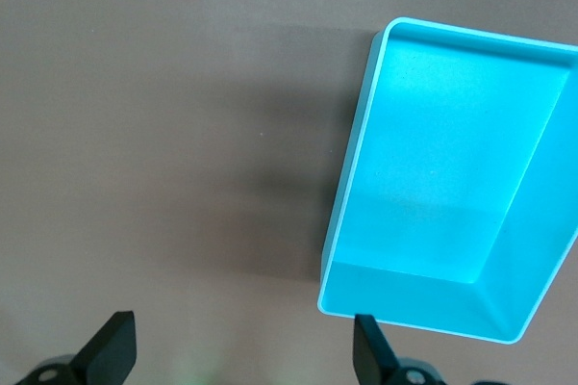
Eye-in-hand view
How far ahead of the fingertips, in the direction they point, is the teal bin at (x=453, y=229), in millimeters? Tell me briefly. 320 mm or so.
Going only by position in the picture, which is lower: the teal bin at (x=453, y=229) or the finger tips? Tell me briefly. In the picture, the finger tips appear lower than the teal bin at (x=453, y=229).
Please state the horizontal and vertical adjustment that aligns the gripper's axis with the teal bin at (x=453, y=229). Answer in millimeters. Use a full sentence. The gripper should go 252 mm to the right and 32 mm down.
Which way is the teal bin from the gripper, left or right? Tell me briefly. That's right.
